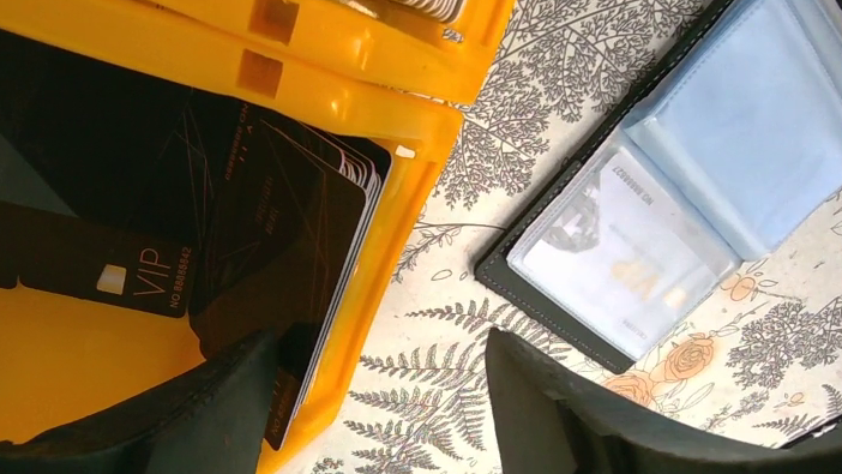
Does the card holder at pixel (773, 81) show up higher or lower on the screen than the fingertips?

higher

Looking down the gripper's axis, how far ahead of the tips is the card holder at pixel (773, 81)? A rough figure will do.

9 centimetres

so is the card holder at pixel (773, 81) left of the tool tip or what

nope

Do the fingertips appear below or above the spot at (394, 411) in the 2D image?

above

